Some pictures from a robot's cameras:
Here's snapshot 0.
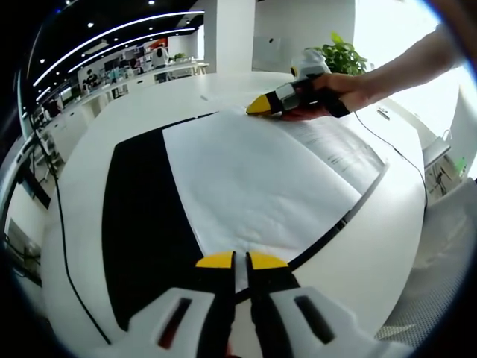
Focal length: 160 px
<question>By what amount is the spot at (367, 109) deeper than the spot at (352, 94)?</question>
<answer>38.6 cm</answer>
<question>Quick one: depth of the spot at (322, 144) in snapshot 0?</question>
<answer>22.9 cm</answer>
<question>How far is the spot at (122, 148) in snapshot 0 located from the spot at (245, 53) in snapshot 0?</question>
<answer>300.1 cm</answer>
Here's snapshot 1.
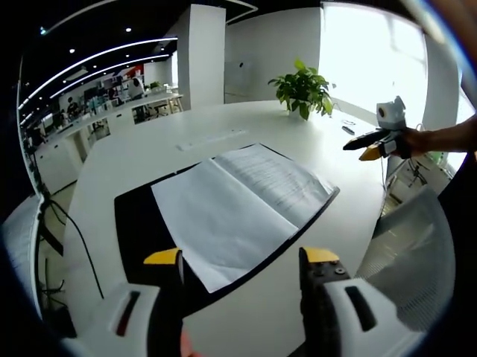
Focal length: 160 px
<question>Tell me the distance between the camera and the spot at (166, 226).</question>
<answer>25.8 cm</answer>
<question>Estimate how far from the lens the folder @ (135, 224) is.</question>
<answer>25.3 cm</answer>
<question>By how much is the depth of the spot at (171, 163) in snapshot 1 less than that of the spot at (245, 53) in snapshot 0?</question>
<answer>177.0 cm</answer>
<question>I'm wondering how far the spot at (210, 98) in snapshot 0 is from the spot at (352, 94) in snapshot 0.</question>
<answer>36.4 cm</answer>
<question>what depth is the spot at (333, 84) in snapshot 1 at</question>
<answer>69.3 cm</answer>
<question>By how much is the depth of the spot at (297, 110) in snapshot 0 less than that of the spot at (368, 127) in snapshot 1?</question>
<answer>84.4 cm</answer>
